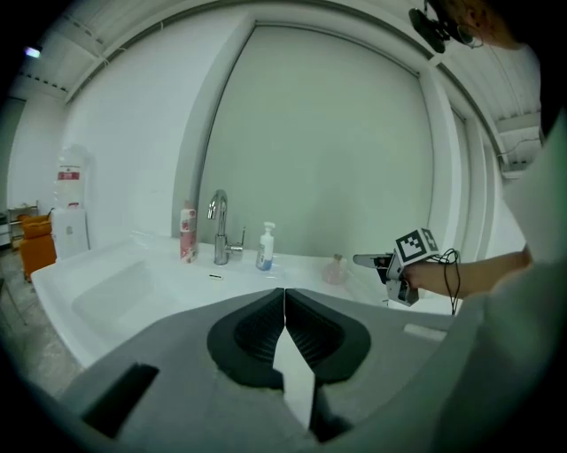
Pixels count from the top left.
The pink bottle at pixel (x=336, y=270) or the spot at pixel (x=258, y=156): which one is farther away from the camera? Answer in a sentence.
Checking the pink bottle at pixel (x=336, y=270) against the spot at pixel (x=258, y=156), the farther from the camera turns out to be the spot at pixel (x=258, y=156).
Checking: how far is the spot at pixel (x=206, y=280) from my camera right now? (Unit: cm) No need to be exact. Answer in a sentence.
From the lens, the spot at pixel (x=206, y=280) is about 40 cm away.
From where this photo was taken, how far away is the spot at pixel (x=369, y=140)? (Unit: cm) No need to be exact. Answer in a sentence.
The depth at the spot at pixel (x=369, y=140) is 64 cm.
Tell me the distance from the viewpoint to the spot at pixel (x=231, y=280). (Unit: cm) No need to be exact. Answer in a sentence.
The spot at pixel (x=231, y=280) sits 41 cm from the camera.
Give me the difference in range between the spot at pixel (x=332, y=210) and the spot at pixel (x=384, y=280), the first being farther. (Unit: cm) No need to be exact. Answer in a sentence.
Compared with the spot at pixel (x=384, y=280), the spot at pixel (x=332, y=210) is farther from the lens by 40 cm.
How far away does the spot at pixel (x=239, y=265) sit from the point where this was shot? (Unit: cm) No need to be exact. Answer in a sentence.
The spot at pixel (x=239, y=265) has a depth from the camera of 46 cm.
Length of the straight line joining the pink bottle at pixel (x=336, y=270) and the spot at pixel (x=332, y=210)? (Unit: cm) No need to be exact. Answer in a sentence.
Measured in 3D, the distance from the pink bottle at pixel (x=336, y=270) to the spot at pixel (x=332, y=210) is 33 cm.
